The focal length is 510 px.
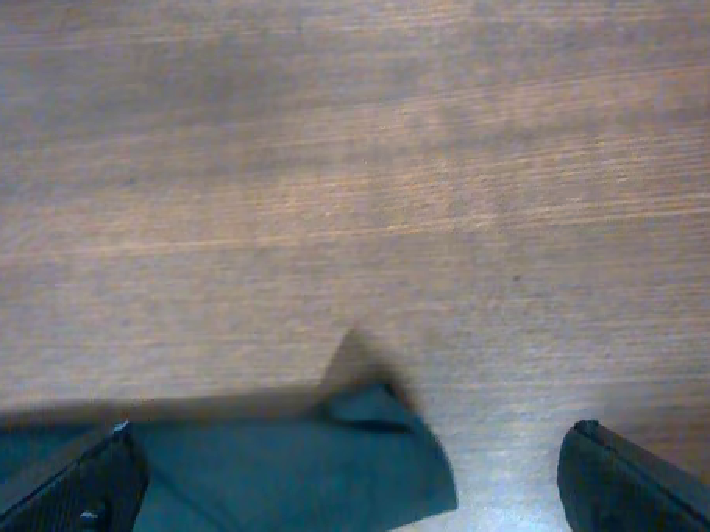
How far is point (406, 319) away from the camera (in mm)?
240

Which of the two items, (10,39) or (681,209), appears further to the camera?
(10,39)

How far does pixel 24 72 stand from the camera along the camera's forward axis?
0.264 m

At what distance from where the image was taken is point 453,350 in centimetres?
23.7

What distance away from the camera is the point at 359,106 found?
25.0cm

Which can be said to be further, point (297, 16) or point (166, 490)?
point (297, 16)

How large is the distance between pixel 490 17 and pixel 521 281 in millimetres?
131

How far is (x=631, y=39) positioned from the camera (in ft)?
0.799

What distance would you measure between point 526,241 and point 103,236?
20.8cm

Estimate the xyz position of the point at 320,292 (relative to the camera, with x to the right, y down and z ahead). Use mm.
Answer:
(-17, 13, 244)

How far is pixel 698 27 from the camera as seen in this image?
242 millimetres

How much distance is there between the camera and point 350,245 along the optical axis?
0.802 ft

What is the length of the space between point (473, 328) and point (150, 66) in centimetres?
21.0

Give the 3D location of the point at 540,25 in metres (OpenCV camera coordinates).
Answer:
(0.091, -0.118, 0.247)

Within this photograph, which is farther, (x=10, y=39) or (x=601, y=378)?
(x=10, y=39)

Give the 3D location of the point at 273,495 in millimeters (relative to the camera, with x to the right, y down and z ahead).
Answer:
(-37, 105, 232)

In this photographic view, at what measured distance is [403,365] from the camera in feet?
0.782

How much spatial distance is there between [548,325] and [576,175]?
0.072m

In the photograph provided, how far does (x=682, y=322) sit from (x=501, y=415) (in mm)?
93

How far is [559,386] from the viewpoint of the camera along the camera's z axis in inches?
9.16

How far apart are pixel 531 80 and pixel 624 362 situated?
140mm
